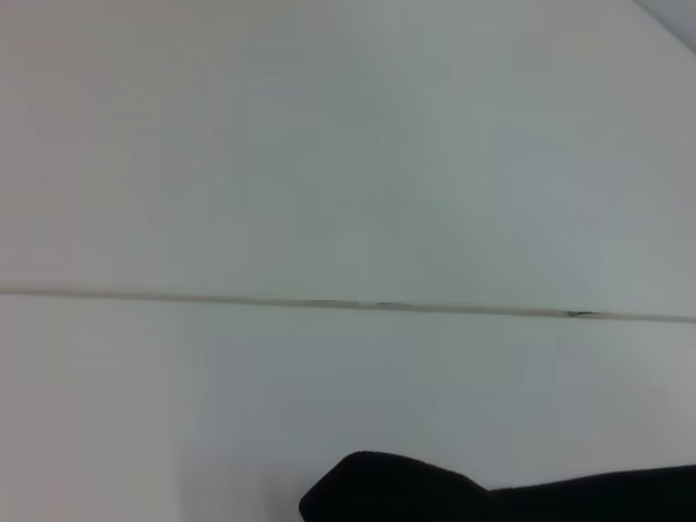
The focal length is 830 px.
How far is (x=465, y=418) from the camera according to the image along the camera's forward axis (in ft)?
0.978

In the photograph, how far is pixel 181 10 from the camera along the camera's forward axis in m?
0.447

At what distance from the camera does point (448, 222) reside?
0.396m

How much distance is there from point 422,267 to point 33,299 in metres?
0.165

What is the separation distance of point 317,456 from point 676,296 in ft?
0.839

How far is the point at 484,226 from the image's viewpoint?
0.408 meters

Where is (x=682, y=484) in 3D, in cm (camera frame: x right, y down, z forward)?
(12.3, 8.2, 31.1)

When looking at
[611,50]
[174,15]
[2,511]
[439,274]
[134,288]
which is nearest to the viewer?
[2,511]

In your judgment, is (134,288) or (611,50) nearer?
(134,288)

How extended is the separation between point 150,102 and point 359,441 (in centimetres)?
18.5

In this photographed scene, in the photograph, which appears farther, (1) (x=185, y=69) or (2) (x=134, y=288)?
(1) (x=185, y=69)

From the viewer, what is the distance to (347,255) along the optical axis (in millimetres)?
343

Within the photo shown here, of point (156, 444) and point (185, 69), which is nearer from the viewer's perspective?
point (156, 444)

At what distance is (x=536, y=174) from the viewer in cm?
47.8

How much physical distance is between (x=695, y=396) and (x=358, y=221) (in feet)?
0.550

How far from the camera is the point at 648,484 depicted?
30.3 centimetres

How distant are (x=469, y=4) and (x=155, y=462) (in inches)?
20.39

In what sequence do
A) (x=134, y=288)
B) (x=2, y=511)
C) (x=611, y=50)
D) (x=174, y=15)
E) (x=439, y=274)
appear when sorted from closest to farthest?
(x=2, y=511) < (x=134, y=288) < (x=439, y=274) < (x=174, y=15) < (x=611, y=50)

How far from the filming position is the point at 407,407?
29.0 cm

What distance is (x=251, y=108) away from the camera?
399 mm

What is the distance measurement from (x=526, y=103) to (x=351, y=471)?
371mm

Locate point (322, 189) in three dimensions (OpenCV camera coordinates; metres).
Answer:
(-0.011, -0.032, 0.372)

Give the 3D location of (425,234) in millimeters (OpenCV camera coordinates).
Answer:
(35, -12, 380)
